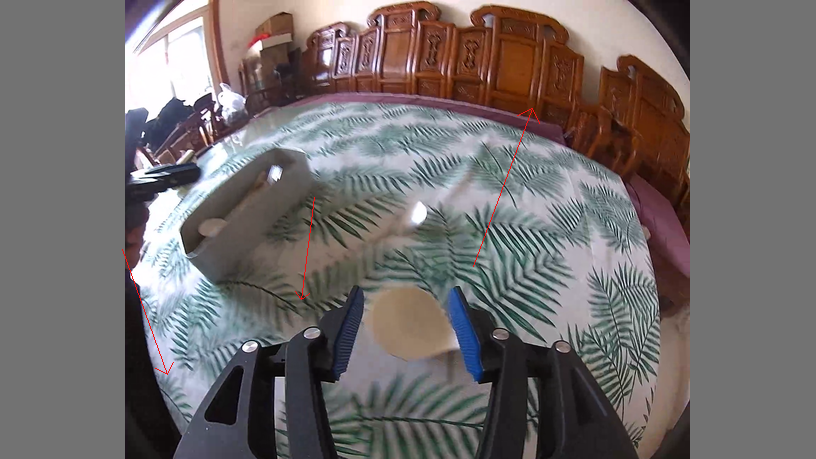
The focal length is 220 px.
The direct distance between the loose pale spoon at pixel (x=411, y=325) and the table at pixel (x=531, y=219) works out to eight inches.
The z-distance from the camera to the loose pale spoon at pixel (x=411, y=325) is six inches.
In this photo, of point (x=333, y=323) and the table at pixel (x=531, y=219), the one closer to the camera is point (x=333, y=323).
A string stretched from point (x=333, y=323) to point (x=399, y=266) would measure five inches.
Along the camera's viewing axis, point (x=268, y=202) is nine inches out.
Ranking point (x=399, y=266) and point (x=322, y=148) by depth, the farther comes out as point (x=322, y=148).
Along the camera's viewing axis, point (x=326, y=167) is thirteen inches out.
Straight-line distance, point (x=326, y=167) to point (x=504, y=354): fourteen inches.
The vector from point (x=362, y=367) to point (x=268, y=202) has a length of eight inches.
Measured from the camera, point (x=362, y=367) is five inches away.
